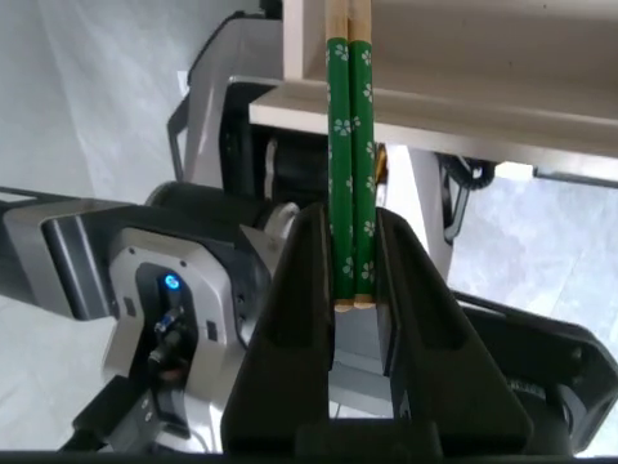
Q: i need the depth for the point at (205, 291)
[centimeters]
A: Depth: 41.0 cm.
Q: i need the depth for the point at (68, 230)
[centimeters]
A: Depth: 44.5 cm.
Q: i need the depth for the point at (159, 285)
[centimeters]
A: Depth: 44.7 cm.
